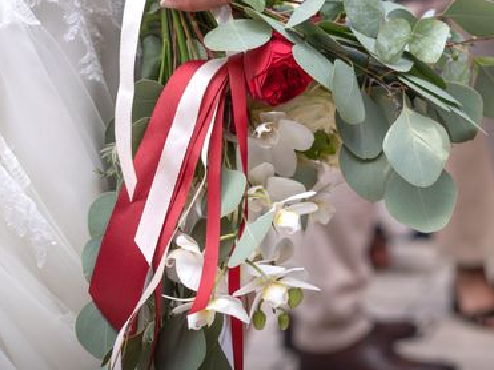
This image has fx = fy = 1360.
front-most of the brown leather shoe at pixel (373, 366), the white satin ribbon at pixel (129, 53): white satin ribbon
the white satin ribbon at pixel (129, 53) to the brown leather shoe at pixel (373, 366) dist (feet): 4
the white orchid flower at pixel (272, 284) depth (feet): 4
